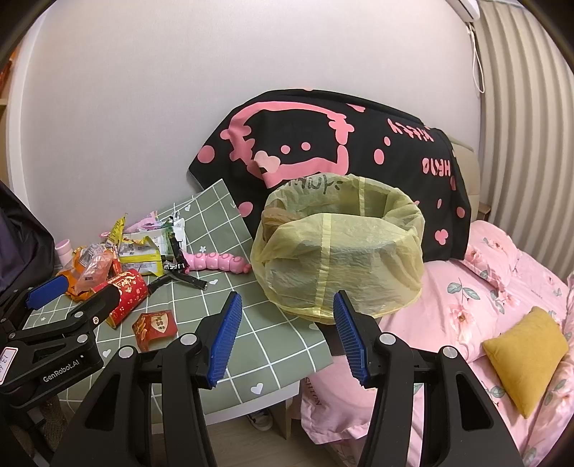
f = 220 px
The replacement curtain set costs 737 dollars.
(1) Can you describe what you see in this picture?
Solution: A bedroom with a pink floral bed and a table with a green grid surface, holding snack packets and a large container-like object in pale yellow plastic, with black and blue gripper parts in the foreground.
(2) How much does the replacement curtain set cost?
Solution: The replacement curtain set costs 737 dollars.
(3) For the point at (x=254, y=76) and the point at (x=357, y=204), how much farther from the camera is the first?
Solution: 87 millimetres
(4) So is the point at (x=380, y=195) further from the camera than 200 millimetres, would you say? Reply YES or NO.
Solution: YES
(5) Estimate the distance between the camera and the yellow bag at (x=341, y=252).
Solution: 211 millimetres
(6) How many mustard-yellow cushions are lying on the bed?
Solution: One
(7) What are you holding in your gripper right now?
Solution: Nothing
